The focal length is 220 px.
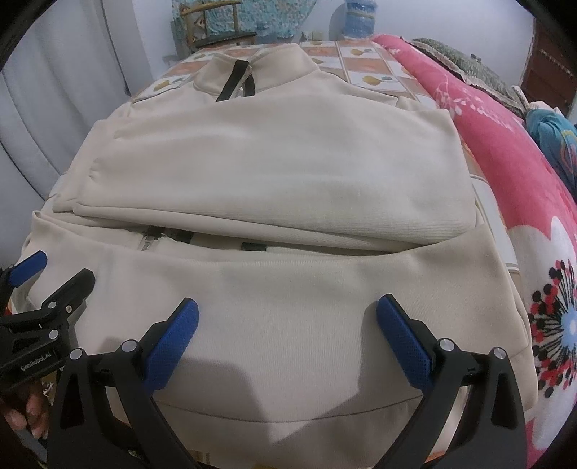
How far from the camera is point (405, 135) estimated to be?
0.162 m

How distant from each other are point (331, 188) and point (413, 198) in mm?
54

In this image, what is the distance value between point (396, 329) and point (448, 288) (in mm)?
53

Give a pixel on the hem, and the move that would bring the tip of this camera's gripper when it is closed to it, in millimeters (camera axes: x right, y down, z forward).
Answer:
(288, 426), offset (0, 52, -51)

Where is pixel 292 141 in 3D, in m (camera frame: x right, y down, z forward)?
(0.005, -0.077, 0.165)

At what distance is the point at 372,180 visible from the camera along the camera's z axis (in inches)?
5.17

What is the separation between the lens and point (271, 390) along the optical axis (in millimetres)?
88

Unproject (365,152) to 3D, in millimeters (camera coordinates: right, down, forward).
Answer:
(60, -64, 150)

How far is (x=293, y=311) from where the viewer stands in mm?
109

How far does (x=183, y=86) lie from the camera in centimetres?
25.2

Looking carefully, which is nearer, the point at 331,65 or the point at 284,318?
the point at 284,318

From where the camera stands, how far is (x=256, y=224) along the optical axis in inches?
4.91

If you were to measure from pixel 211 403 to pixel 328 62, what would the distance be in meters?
0.517

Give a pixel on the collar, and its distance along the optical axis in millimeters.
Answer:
(255, 68), 219 millimeters

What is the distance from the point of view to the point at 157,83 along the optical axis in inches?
12.78

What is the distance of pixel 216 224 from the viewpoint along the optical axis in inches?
4.94

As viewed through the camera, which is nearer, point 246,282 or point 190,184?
point 246,282

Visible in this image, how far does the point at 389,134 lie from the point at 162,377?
0.221 metres

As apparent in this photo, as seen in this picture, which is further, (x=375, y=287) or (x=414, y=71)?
(x=414, y=71)
